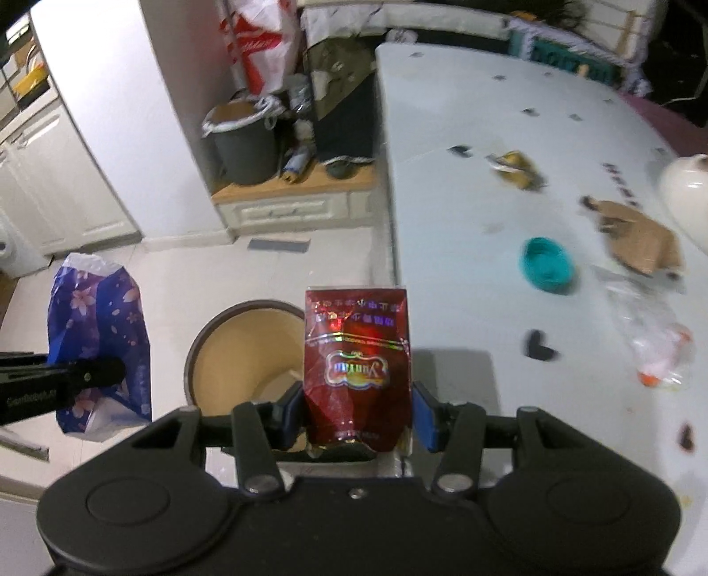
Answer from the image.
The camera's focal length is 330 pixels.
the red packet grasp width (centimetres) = 4.5
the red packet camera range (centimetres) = 13.9
